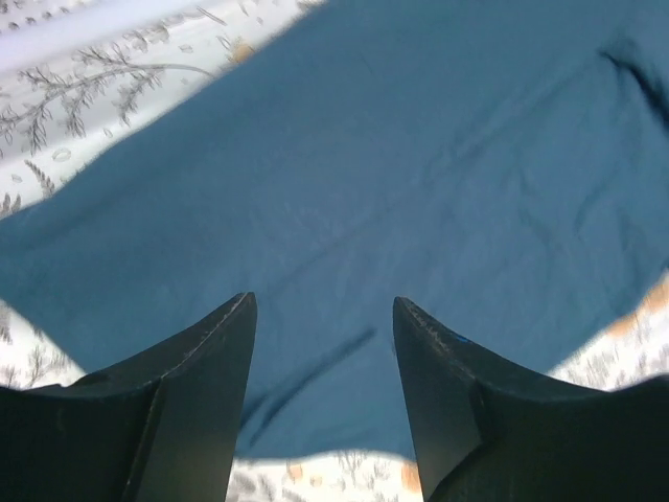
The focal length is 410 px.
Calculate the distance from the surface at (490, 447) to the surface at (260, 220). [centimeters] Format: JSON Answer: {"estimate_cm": 23.0}
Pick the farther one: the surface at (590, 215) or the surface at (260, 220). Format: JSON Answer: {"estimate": "surface at (590, 215)"}
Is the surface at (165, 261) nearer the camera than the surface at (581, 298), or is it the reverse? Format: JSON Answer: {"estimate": "surface at (165, 261)"}
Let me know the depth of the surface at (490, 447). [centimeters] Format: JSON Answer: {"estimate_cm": 6.1}
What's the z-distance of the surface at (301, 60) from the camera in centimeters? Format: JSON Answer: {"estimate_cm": 26.4}
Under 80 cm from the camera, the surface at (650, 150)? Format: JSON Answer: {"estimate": true}
